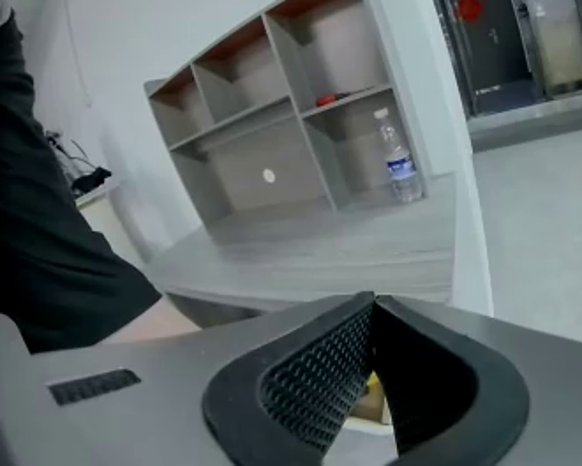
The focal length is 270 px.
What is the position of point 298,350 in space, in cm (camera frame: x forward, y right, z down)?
(7.7, 0.1, 3.3)

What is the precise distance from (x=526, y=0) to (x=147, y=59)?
3.304m

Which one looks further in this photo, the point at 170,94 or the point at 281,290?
the point at 170,94

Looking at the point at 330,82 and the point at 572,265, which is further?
the point at 572,265

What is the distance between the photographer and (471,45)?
227.5 centimetres

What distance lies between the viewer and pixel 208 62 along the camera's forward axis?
72.4cm

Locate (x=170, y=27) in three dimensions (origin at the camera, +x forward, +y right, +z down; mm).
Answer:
(815, -504, -705)

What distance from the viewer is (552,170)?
134.2 cm

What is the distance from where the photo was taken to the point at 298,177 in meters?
0.869

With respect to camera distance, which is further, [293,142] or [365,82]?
[293,142]

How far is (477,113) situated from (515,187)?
1.440 meters

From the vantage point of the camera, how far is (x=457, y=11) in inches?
83.67

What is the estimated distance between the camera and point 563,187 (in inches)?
45.86

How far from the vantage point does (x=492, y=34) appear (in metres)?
2.041

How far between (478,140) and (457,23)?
1588 millimetres

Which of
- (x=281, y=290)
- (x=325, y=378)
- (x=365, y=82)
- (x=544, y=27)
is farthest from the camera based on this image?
(x=544, y=27)

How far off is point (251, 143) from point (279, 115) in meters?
0.169

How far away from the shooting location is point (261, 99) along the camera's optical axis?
30.52 inches

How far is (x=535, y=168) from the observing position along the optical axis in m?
1.481

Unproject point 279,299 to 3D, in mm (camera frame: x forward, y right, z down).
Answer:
(495, -22, 116)

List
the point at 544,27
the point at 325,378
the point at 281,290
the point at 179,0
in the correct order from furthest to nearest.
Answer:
1. the point at 544,27
2. the point at 179,0
3. the point at 281,290
4. the point at 325,378

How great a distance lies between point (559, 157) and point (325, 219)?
7.223ft

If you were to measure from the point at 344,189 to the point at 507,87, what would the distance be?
3.499m
